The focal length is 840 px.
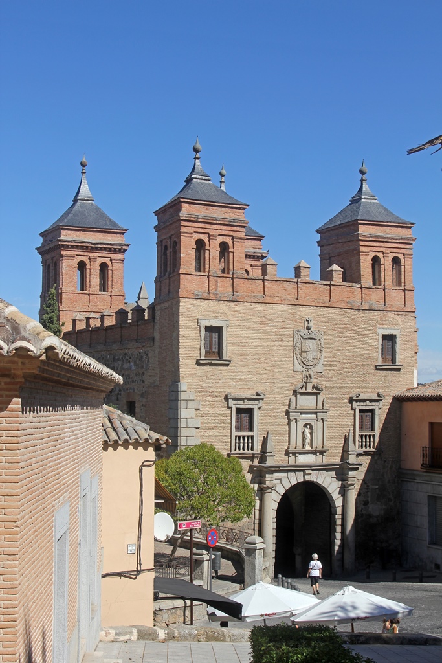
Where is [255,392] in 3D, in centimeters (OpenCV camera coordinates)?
(121, 209, 2912)

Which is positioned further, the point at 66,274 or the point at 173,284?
the point at 66,274

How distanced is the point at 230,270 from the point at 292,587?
35.4ft

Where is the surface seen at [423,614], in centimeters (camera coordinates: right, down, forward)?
(511, 712, 2125)

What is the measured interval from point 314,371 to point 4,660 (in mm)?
25033

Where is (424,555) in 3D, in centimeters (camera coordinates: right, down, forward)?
(719, 792, 2984)

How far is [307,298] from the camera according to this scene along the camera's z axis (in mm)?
30344

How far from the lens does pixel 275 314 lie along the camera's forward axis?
97.3ft

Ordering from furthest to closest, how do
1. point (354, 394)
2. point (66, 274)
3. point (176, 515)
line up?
point (66, 274)
point (354, 394)
point (176, 515)

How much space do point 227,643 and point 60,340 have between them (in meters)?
9.50

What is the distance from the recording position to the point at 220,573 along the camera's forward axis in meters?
24.9

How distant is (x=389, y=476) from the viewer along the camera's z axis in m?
31.6

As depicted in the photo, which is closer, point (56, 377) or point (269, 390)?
point (56, 377)

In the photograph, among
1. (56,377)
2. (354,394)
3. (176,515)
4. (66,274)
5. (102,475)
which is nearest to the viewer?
(56,377)

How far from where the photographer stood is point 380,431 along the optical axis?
3145 centimetres

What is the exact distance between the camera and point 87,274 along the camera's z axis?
39.9m

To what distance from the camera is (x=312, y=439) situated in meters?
30.1

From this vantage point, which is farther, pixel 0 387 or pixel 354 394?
pixel 354 394

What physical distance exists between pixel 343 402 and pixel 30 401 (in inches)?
997

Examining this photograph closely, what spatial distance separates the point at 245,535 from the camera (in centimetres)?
2798

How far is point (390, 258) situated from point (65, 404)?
85.0ft

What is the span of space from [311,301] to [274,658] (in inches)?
860
